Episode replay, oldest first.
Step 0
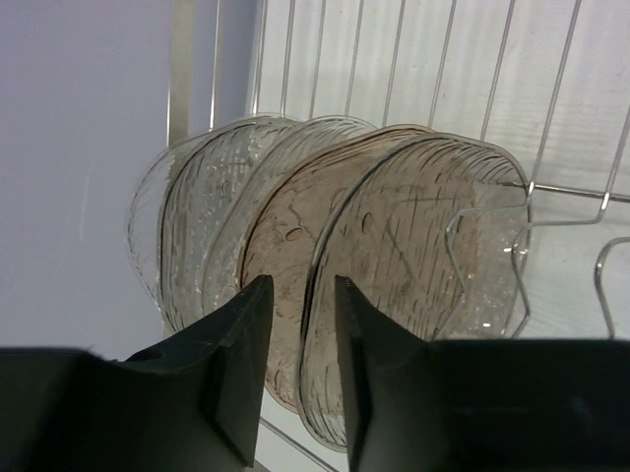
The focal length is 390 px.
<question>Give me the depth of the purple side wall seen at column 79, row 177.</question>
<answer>29 centimetres.</answer>
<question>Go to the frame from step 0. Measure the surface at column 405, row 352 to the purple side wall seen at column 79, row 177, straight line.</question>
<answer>30 centimetres.</answer>
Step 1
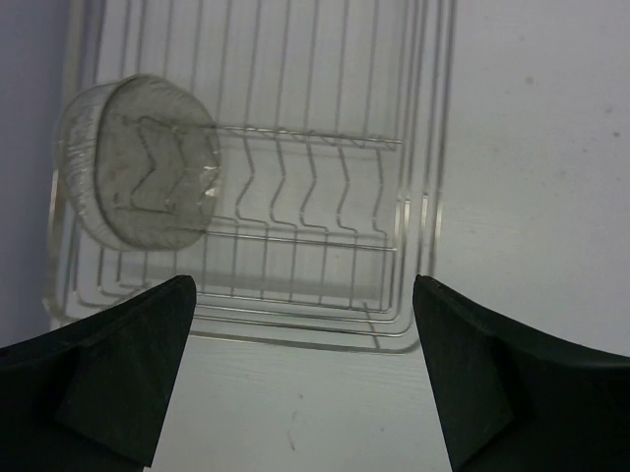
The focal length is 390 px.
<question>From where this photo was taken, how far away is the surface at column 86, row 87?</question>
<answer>42 centimetres.</answer>
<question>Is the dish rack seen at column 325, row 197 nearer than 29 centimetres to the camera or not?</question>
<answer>No.</answer>
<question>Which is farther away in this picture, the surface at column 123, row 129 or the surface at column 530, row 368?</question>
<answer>The surface at column 123, row 129.</answer>
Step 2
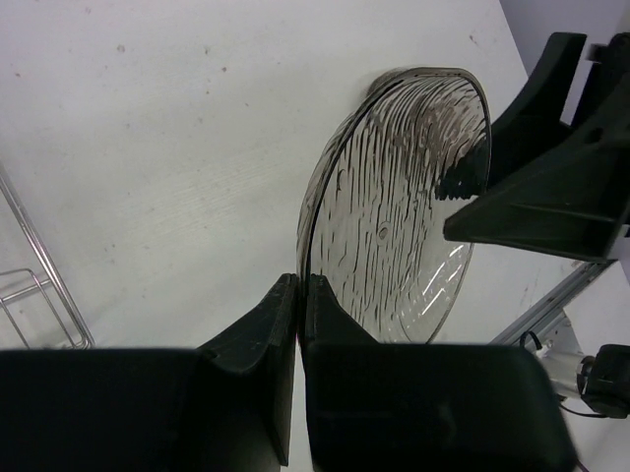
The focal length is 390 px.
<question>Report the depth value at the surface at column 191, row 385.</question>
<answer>4 centimetres.</answer>
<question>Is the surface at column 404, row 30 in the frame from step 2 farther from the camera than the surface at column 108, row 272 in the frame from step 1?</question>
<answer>Yes.</answer>
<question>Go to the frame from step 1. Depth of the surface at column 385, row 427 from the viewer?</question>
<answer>40 centimetres.</answer>
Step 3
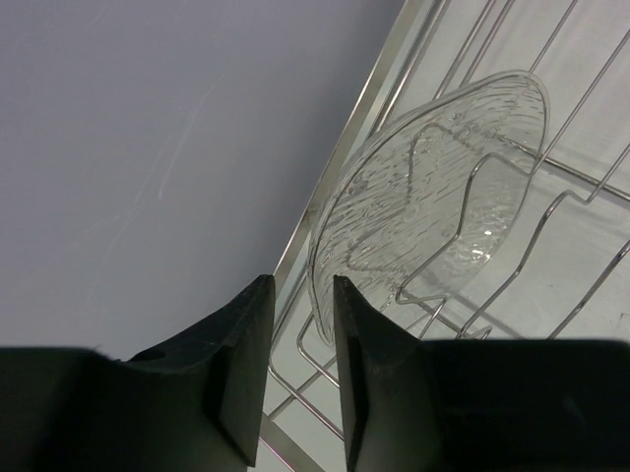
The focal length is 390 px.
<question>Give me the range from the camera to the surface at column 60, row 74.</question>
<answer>14 centimetres.</answer>
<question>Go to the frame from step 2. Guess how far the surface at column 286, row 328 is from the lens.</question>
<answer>11 centimetres.</answer>
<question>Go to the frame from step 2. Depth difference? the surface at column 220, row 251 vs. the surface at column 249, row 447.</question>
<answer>35 centimetres.</answer>
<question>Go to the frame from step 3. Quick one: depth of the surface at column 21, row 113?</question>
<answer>14 centimetres.</answer>
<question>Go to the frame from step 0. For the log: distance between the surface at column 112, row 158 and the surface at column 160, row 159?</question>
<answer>13 centimetres.</answer>
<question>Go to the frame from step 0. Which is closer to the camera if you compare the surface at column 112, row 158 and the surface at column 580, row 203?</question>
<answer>The surface at column 580, row 203.</answer>
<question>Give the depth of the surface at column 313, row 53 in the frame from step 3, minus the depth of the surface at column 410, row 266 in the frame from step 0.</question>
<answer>3 centimetres.</answer>
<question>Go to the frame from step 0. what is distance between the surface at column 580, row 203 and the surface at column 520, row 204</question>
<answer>3 centimetres.</answer>
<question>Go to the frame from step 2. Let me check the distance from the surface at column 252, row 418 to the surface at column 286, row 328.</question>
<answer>5 centimetres.</answer>
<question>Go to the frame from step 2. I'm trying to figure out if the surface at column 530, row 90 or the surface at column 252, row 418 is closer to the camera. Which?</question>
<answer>The surface at column 252, row 418.</answer>
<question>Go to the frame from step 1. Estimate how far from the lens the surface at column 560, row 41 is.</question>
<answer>40 centimetres.</answer>
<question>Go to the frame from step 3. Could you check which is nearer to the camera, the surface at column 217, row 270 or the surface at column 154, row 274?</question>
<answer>The surface at column 154, row 274.</answer>
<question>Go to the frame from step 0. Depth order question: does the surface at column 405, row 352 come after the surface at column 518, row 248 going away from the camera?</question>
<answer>No.</answer>
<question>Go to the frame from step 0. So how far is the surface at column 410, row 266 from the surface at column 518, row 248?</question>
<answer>7 centimetres.</answer>
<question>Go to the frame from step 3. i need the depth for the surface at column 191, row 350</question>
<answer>8 centimetres.</answer>
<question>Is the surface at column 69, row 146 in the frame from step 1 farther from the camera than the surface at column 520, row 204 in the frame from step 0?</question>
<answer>Yes.</answer>
